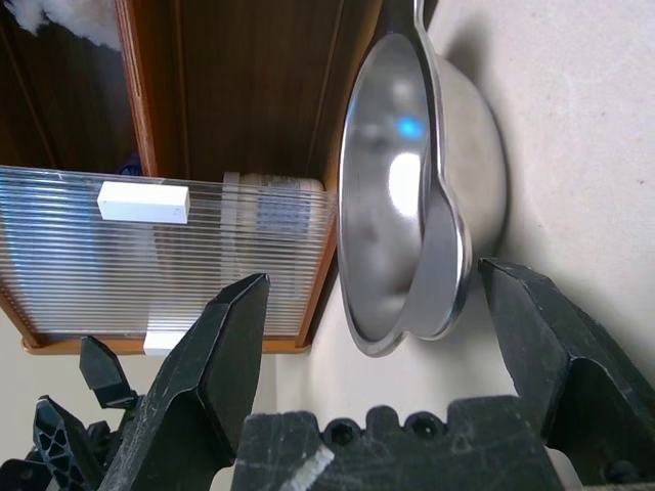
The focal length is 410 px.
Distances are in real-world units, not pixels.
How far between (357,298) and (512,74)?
0.128 metres

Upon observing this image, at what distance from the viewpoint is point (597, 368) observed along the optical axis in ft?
0.214

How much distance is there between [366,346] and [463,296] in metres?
0.071

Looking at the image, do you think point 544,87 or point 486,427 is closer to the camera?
point 486,427

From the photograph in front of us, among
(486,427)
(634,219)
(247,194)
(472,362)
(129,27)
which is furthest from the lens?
(247,194)

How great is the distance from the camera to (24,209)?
31.1cm

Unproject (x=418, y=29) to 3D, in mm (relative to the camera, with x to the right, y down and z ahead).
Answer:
(29, -68, 122)

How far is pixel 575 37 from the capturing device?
0.110 m

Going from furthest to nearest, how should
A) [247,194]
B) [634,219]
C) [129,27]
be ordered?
[247,194] > [129,27] > [634,219]

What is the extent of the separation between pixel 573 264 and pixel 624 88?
4.5cm

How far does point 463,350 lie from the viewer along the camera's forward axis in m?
0.151

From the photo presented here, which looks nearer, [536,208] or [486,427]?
[486,427]

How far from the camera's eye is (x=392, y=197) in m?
0.217

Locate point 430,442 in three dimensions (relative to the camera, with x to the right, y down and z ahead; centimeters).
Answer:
(1.6, 3.0, 6.0)

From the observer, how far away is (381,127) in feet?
0.696

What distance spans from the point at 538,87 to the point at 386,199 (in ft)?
0.346

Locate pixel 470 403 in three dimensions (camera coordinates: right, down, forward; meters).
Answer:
(0.024, 0.025, 0.064)

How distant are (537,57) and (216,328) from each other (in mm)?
126

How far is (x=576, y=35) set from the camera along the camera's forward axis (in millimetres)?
110

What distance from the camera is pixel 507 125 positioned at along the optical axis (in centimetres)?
13.6

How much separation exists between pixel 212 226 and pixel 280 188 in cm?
7.2

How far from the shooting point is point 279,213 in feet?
1.178

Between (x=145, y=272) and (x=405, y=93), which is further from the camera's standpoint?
(x=145, y=272)
